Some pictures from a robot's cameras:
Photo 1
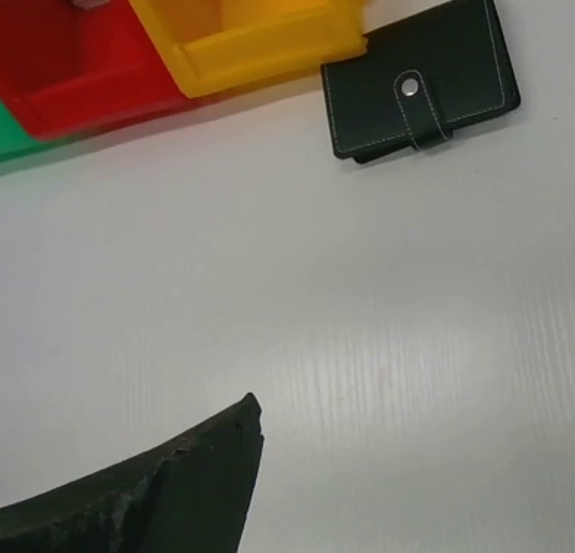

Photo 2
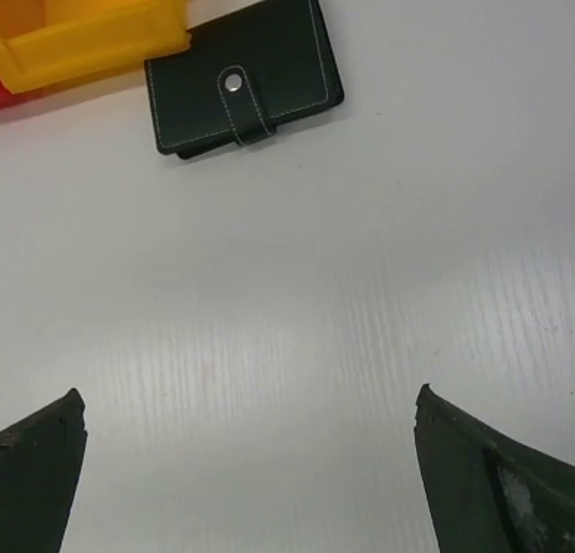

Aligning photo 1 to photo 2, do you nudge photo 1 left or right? Left.
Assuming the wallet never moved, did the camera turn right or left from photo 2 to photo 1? Left.
